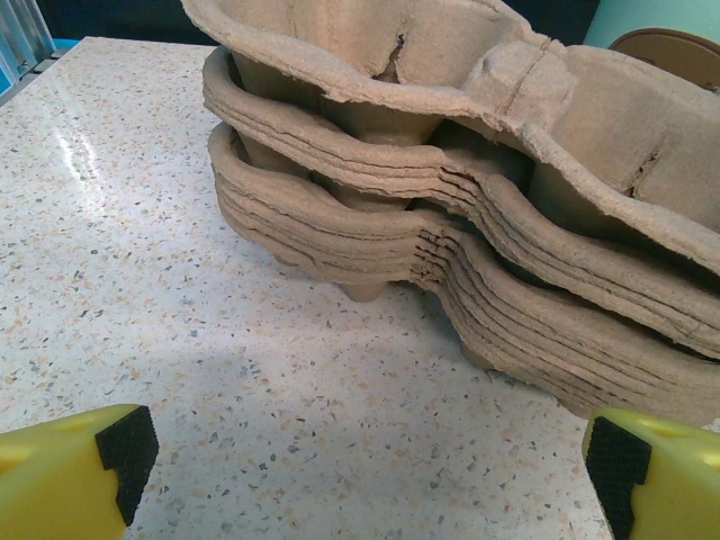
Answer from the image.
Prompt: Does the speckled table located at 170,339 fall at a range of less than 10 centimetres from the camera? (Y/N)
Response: N.

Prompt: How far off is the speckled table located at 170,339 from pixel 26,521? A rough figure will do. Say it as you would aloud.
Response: Fourteen centimetres.

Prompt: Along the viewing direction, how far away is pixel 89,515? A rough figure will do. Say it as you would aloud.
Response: Seven centimetres.

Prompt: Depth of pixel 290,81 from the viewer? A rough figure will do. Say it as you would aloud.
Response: Thirteen centimetres.

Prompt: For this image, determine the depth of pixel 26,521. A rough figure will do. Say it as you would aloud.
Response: Six centimetres.

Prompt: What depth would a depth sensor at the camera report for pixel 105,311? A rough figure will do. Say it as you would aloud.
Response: Twenty centimetres.

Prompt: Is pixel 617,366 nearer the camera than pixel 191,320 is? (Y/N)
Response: Y.

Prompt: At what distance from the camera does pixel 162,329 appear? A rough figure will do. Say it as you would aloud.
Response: Nineteen centimetres.

